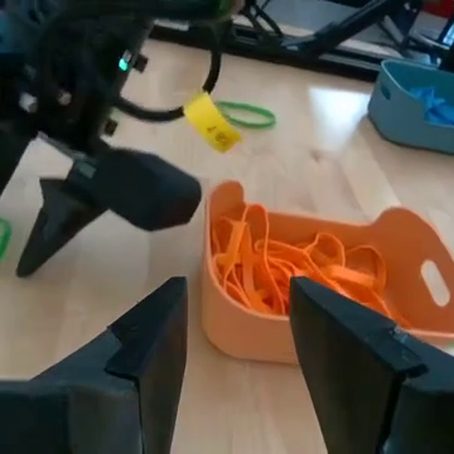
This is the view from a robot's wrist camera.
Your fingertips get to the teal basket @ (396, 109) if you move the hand 20.2cm right, 2.9cm up and 36.9cm forward.
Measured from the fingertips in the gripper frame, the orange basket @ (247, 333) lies 1.2cm right, 6.3cm down and 7.9cm forward.
